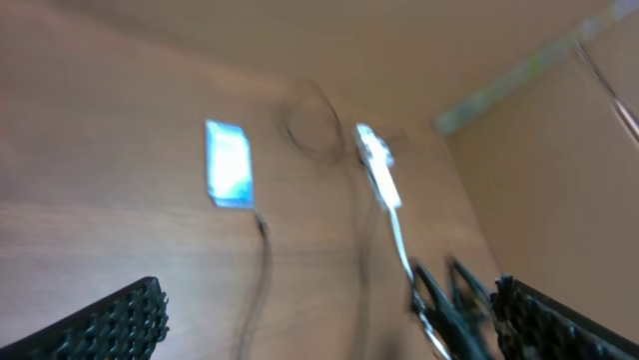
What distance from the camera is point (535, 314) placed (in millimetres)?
76

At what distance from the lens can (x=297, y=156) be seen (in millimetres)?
707

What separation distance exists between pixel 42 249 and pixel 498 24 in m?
0.980

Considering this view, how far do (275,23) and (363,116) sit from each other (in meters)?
0.366

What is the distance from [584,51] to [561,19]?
5.38 inches

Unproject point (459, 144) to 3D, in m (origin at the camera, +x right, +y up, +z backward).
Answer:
(0.484, 0.125, -1.124)

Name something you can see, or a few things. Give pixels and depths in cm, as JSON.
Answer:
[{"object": "phone", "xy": [229, 164], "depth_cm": 59.3}, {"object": "socket", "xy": [377, 171], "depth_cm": 81.1}]

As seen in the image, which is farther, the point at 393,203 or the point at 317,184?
the point at 393,203

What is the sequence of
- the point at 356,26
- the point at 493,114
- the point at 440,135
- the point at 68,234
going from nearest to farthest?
1. the point at 68,234
2. the point at 356,26
3. the point at 493,114
4. the point at 440,135

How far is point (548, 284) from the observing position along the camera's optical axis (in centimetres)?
87.1

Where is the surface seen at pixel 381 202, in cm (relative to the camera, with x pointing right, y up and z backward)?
(15.2, -5.4, -80.4)

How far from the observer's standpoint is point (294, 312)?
54.8cm

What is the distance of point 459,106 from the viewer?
1.067 meters

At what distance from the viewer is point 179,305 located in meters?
0.454

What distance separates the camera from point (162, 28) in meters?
0.635

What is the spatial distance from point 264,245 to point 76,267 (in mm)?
266

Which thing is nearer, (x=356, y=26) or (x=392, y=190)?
(x=356, y=26)

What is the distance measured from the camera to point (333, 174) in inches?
29.54
